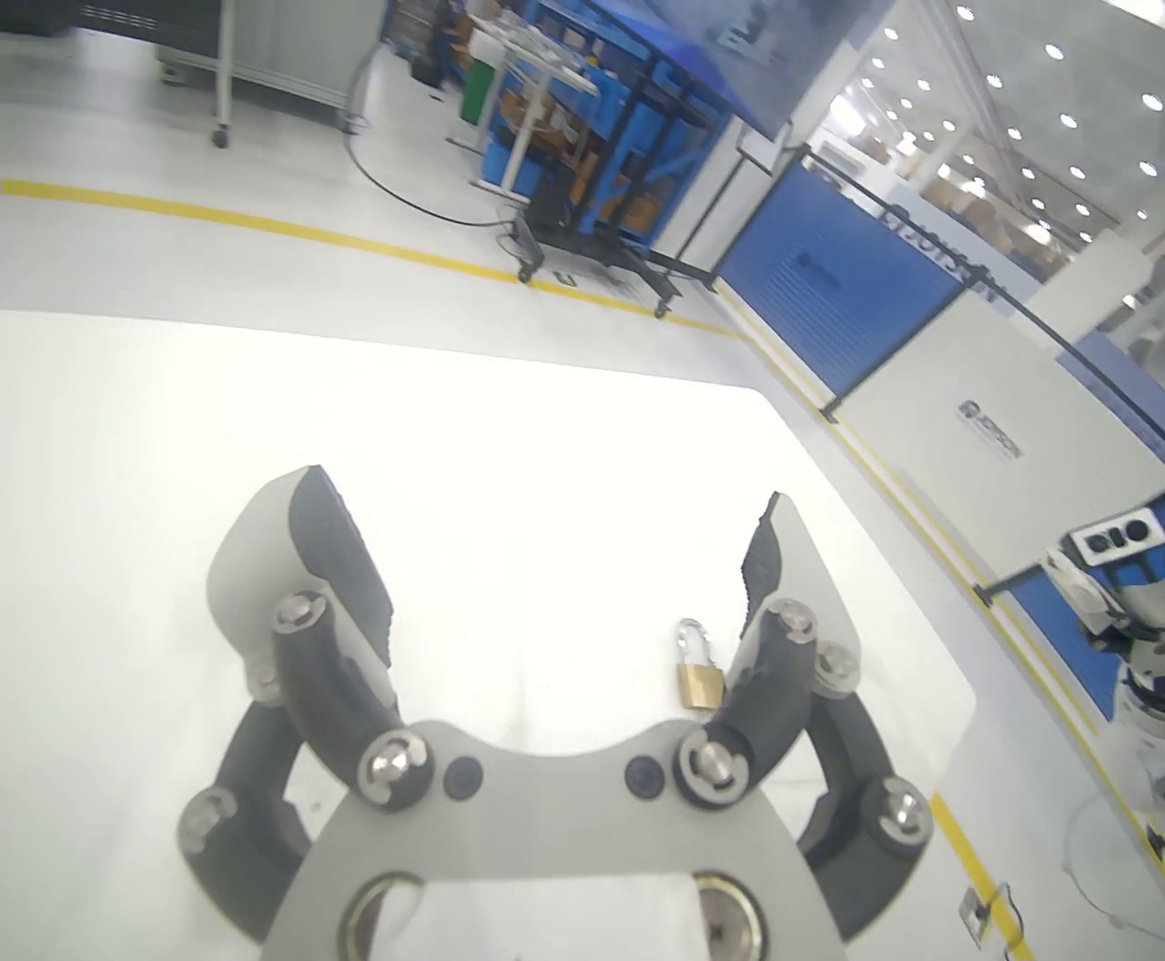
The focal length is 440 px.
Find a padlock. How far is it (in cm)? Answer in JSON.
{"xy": [702, 682], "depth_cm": 36.1}
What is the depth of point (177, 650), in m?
0.212
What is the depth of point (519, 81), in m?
2.693
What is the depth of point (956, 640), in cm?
204.7
